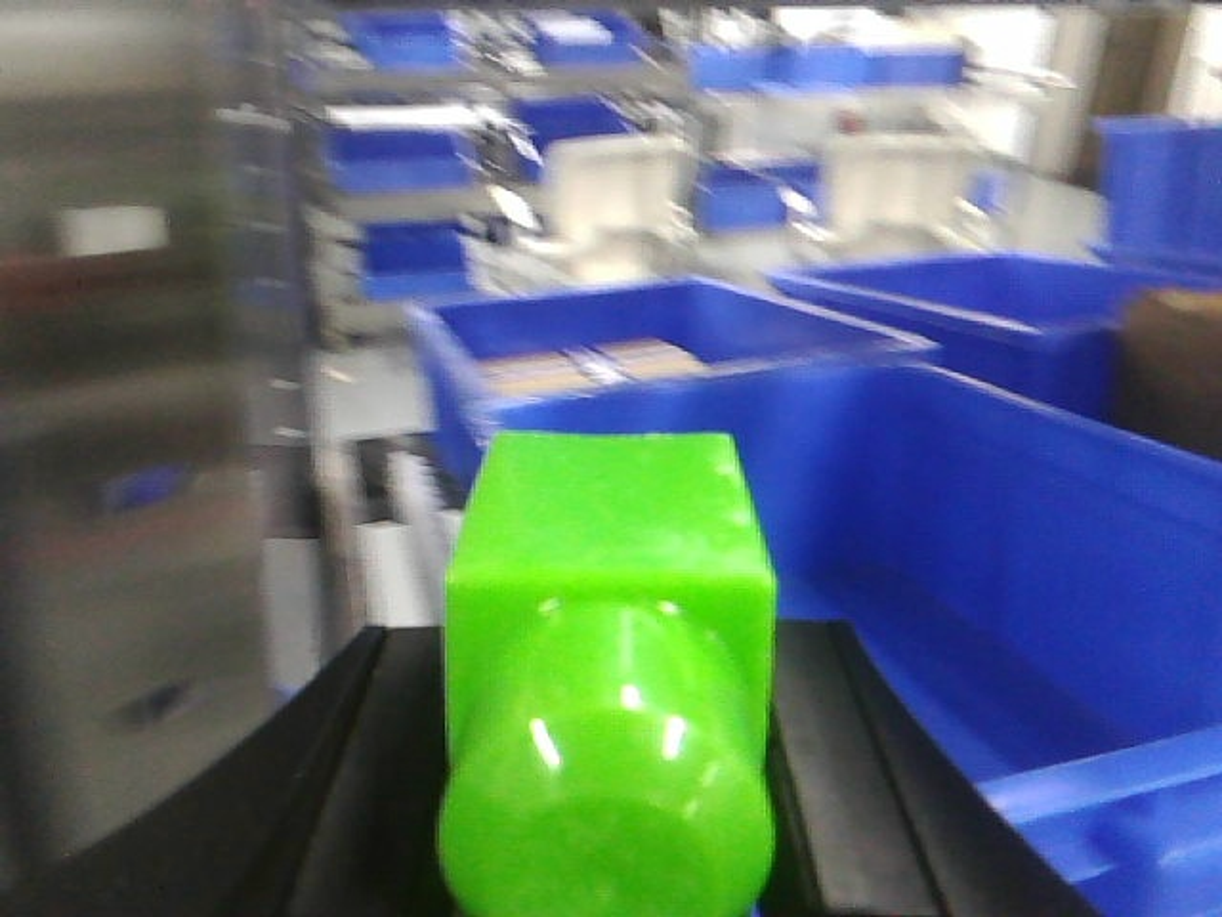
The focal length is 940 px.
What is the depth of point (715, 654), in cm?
9.0
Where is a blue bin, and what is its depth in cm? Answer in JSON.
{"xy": [993, 516], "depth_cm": 58.6}
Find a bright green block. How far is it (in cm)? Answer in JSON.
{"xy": [608, 650], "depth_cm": 8.5}
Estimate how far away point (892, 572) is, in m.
0.682
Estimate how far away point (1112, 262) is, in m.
1.116
